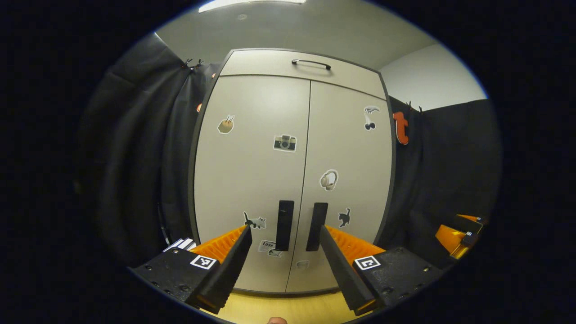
Find the depth of the cabinet seen at (x=292, y=180). A rough figure will do. -> 12 inches
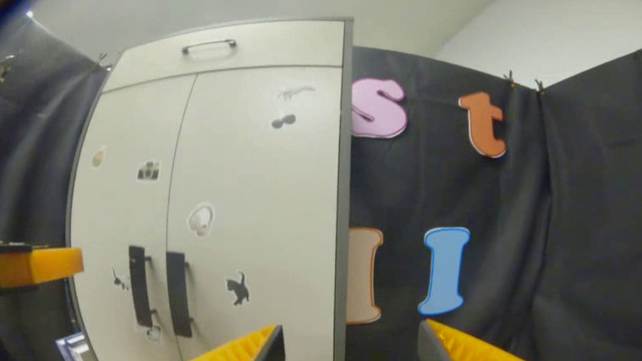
Find the depth of the spot at pixel (x=456, y=92). A rough figure will do. -> 32 inches
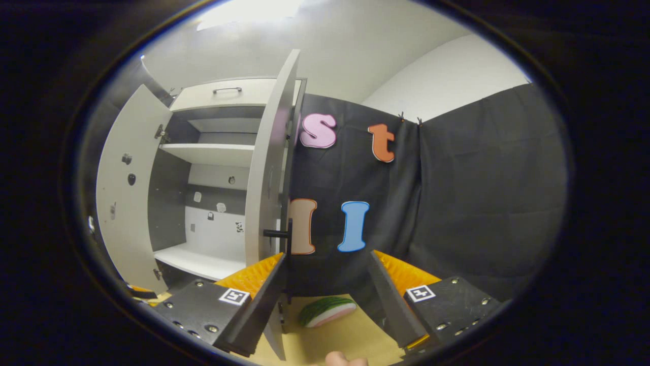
Find the depth of the spot at pixel (x=404, y=149). A rough figure will do. -> 35 inches
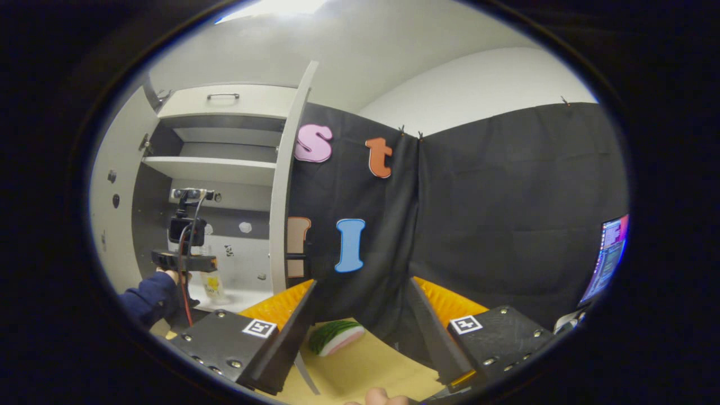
Find the depth of the watermelon-slice coaster seen at (x=336, y=336). A rough figure will do. -> 21 inches
